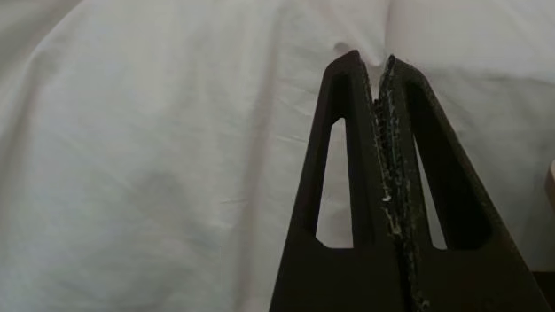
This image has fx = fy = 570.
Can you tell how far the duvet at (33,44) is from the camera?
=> 375 millimetres.
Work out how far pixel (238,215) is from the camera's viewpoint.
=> 359 millimetres.
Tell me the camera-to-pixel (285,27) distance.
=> 349 millimetres.
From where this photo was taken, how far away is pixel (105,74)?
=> 363 millimetres.
